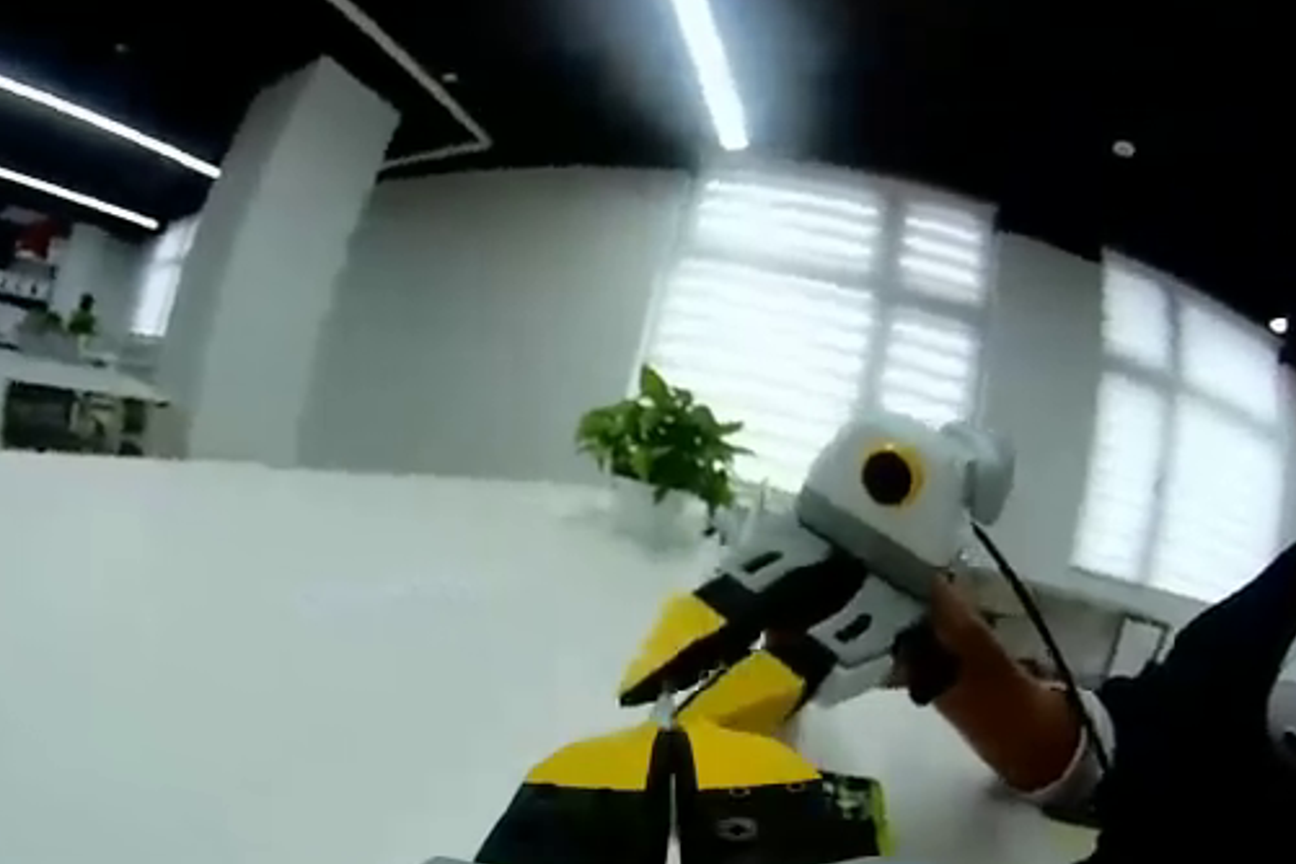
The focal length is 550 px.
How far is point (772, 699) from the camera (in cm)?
15.9
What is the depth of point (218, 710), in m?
0.201
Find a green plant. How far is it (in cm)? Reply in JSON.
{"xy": [663, 441], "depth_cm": 112.0}
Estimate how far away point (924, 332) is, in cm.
238.7
